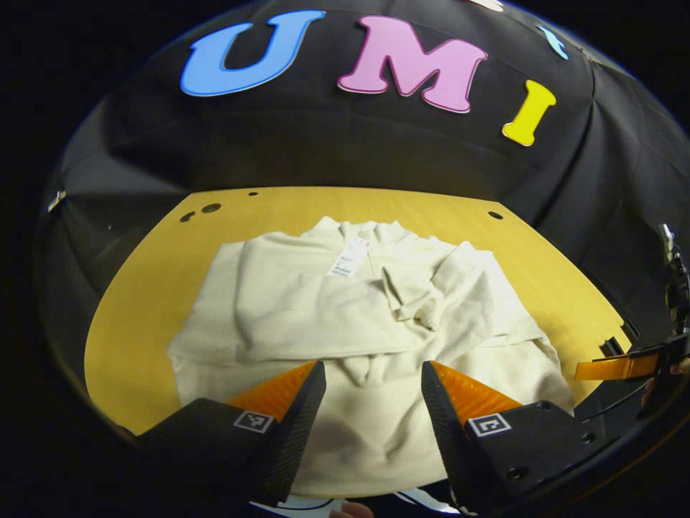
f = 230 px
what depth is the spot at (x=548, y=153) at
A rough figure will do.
Approximately 487 mm
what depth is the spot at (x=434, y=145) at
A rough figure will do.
Approximately 531 mm
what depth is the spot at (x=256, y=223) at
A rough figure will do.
Approximately 477 mm
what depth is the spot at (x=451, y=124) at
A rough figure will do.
Approximately 467 mm
